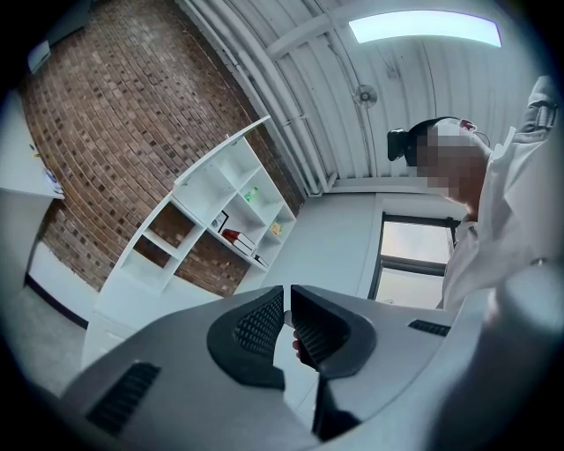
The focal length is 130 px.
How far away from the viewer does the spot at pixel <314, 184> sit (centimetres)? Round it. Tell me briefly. The estimated depth of the spot at pixel <314, 184> from the camera is 175 centimetres.
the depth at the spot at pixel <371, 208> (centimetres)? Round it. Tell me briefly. The spot at pixel <371, 208> sits 147 centimetres from the camera.
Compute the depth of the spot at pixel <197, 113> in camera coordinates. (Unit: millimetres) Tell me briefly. The z-distance from the camera to the spot at pixel <197, 113> is 833 millimetres.
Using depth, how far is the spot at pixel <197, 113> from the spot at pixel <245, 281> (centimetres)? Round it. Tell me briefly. From the spot at pixel <197, 113> to the spot at pixel <245, 281> it is 163 centimetres.
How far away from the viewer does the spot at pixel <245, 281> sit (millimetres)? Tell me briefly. The z-distance from the camera to the spot at pixel <245, 281> is 1259 millimetres.
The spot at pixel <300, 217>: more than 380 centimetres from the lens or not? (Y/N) N
